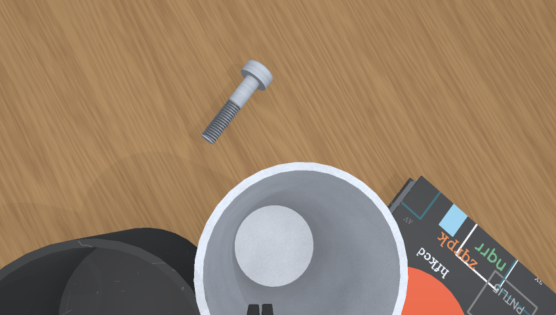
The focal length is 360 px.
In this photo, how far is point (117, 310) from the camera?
0.654 ft

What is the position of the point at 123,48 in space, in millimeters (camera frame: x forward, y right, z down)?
(225, -97, -68)

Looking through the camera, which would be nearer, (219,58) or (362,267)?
(362,267)

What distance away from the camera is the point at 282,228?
8.56 inches

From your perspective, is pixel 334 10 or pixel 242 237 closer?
pixel 242 237

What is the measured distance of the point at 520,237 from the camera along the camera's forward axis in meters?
0.241

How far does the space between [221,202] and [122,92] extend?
0.439 ft

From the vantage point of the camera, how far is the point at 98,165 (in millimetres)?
213

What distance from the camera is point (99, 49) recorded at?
0.223 m

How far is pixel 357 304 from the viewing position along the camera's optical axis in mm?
150

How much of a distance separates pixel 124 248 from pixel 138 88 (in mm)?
124

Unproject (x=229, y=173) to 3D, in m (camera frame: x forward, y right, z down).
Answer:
(0.222, -0.030, 0.010)

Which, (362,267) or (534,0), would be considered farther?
(534,0)

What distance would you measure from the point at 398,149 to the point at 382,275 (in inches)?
4.60

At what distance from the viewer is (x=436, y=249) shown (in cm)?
21.6

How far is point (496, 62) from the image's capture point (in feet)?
0.846

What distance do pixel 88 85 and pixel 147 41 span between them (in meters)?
0.045
